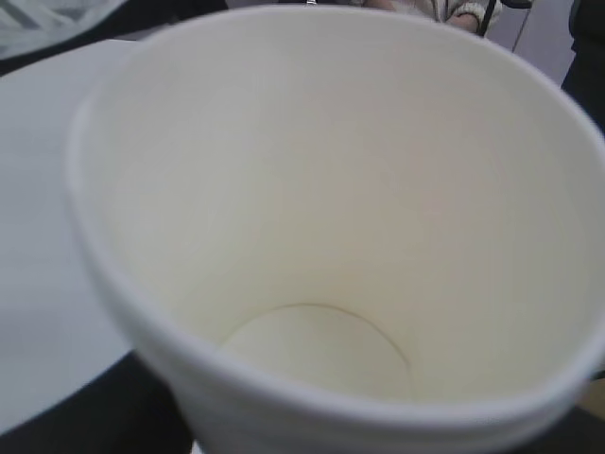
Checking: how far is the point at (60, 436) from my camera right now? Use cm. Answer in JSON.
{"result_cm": 6.5}
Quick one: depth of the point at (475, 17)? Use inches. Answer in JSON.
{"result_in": 41.2}
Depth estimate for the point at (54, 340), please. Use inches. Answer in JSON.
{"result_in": 10.3}
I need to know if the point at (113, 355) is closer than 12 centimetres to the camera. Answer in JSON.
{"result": false}
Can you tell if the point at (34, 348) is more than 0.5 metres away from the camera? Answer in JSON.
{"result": false}
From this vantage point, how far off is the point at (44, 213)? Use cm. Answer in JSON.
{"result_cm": 34.1}
